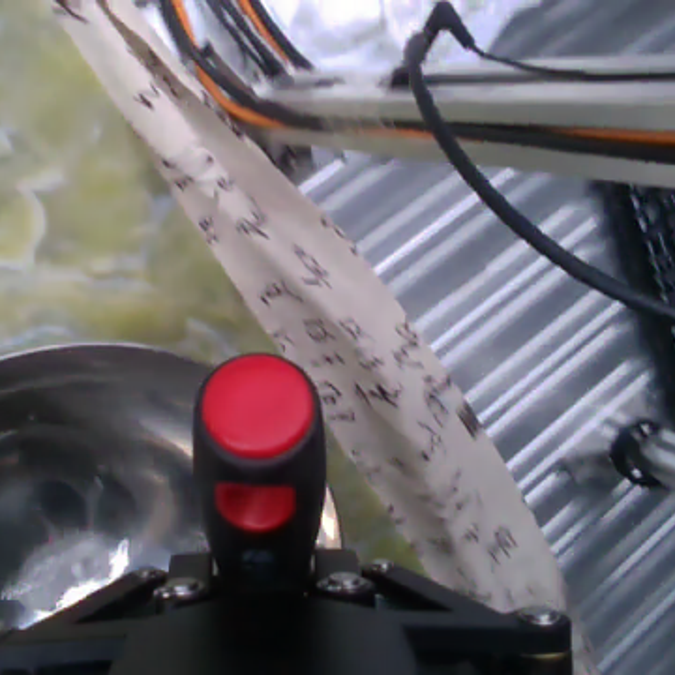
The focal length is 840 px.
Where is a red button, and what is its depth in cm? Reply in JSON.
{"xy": [255, 507], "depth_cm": 13.4}
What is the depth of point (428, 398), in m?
0.625
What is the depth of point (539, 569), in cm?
74.5
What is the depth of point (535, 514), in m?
0.738
